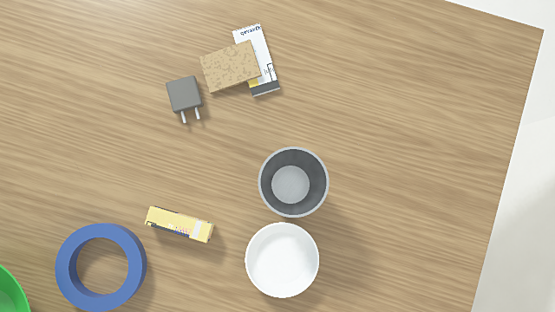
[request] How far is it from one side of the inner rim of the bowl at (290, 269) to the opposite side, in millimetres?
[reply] 91 mm
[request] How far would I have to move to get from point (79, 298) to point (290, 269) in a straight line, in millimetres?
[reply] 270 mm
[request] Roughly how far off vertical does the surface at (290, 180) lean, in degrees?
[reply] 90 deg
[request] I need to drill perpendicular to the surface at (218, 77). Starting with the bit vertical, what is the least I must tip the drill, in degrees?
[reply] 10 deg
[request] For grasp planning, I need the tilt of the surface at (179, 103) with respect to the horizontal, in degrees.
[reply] 0 deg
